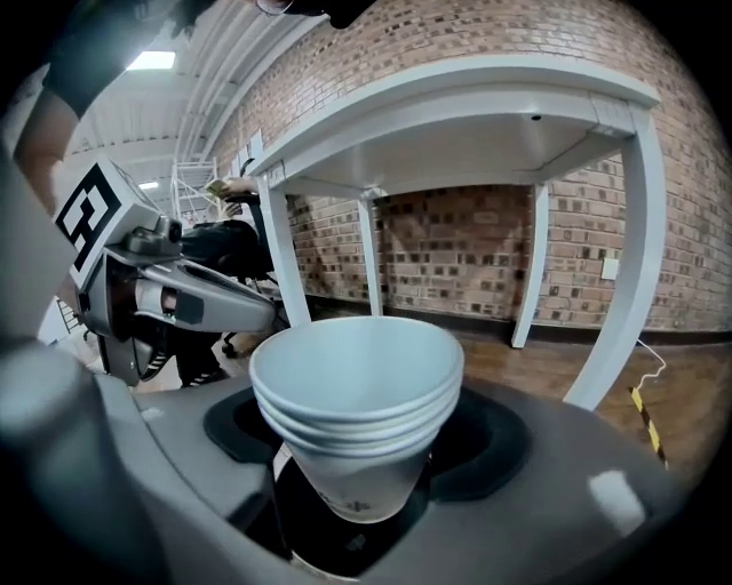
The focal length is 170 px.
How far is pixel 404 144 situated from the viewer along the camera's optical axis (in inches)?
9.43

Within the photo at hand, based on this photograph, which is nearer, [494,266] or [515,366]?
[515,366]

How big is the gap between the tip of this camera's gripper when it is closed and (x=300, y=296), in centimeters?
40.4

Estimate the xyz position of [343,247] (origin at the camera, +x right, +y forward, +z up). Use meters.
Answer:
(-0.121, 0.971, 0.217)

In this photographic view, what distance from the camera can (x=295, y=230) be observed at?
1144 millimetres

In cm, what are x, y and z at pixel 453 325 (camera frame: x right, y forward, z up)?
(41.7, 75.8, -18.7)

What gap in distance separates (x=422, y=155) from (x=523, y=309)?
2.059 feet

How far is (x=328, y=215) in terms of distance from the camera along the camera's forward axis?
956 mm

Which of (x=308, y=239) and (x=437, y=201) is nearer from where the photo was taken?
(x=437, y=201)

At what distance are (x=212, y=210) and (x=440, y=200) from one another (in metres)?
2.963

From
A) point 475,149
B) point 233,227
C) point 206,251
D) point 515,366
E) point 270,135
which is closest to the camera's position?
point 475,149

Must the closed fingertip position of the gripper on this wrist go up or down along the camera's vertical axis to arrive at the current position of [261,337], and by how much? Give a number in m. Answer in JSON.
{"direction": "down", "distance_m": 0.249}

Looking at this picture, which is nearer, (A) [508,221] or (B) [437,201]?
(A) [508,221]

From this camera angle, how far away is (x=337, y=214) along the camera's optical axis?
36.26 inches

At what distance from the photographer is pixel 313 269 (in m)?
1.167

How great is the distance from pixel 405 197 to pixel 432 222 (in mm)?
163

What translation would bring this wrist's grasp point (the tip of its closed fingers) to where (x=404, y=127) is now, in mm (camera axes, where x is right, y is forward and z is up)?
(57, 67, 255)

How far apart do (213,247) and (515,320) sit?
1340 mm

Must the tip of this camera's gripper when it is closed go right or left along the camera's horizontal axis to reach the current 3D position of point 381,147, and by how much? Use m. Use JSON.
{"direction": "right", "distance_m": 0.034}

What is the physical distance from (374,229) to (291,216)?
0.675 meters

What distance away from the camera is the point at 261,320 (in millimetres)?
108

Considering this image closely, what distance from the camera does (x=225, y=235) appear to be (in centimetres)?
66.0

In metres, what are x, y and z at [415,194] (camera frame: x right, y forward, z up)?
(0.215, 0.675, 0.386)

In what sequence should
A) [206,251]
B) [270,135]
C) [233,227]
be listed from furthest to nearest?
[270,135]
[233,227]
[206,251]

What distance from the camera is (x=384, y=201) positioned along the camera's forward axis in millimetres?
755

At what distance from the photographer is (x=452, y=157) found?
324mm

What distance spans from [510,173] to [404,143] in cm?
46.9
